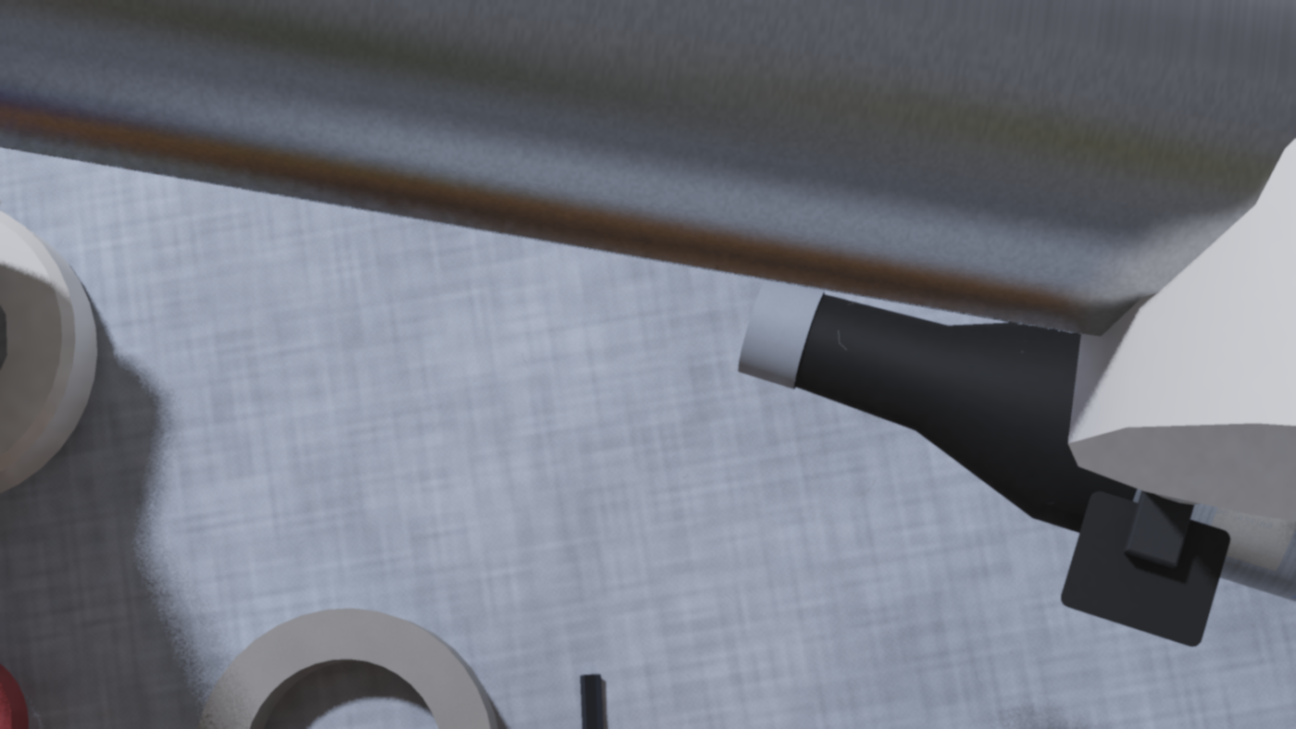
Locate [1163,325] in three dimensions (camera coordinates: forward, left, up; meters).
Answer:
(0.263, -0.067, 0.005)

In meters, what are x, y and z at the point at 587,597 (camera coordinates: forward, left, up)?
(0.792, 0.024, -0.092)

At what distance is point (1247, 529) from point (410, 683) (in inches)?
13.57

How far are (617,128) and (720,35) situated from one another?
0.057ft

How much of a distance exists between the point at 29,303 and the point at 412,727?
8.79 inches

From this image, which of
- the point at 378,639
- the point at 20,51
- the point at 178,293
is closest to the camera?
the point at 20,51

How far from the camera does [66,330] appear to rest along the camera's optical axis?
2.577 feet

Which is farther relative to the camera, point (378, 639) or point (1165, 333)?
point (378, 639)

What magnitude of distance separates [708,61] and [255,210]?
1.975ft

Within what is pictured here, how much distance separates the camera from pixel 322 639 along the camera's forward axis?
0.769 m

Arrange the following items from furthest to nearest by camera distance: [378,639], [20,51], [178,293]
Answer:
1. [178,293]
2. [378,639]
3. [20,51]

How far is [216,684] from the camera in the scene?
2.520 ft

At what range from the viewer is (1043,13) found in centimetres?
24.9

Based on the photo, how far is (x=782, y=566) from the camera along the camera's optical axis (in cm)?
79.1

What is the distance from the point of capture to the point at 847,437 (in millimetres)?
798

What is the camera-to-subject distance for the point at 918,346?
56.9 centimetres

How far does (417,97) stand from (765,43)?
1.73 inches

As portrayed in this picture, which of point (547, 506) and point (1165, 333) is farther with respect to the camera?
point (547, 506)

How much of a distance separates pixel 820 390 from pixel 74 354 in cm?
34.3

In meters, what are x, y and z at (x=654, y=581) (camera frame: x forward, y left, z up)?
(0.792, -0.002, -0.085)

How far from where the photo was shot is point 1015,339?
22.20 inches

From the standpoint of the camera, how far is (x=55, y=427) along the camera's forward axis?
31.10 inches
